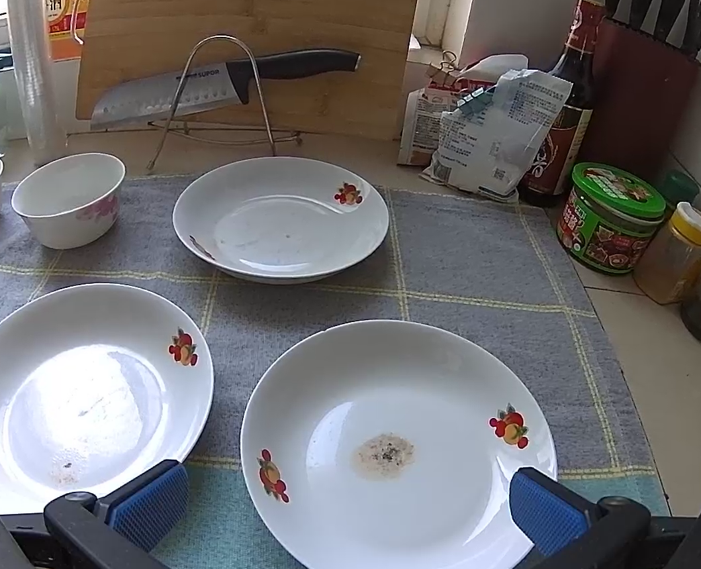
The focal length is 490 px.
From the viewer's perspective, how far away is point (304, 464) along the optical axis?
0.896 feet

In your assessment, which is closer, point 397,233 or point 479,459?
point 479,459

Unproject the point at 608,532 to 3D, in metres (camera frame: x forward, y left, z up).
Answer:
(0.069, -0.044, -0.041)

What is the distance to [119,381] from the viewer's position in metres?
0.301

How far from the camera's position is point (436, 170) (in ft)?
1.770

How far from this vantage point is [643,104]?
1.487 ft

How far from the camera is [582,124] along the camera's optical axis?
470 millimetres

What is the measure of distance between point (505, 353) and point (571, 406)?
0.064 m

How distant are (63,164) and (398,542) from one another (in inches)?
17.21

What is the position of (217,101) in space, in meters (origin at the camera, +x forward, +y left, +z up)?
(0.478, 0.134, 0.190)

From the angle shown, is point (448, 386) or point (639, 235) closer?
point (448, 386)

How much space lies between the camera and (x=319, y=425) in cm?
29.4

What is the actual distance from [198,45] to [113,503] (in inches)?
17.84

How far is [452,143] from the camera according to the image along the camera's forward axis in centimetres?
51.0

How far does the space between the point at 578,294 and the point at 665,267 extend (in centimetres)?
10.8

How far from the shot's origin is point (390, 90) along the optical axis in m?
0.474
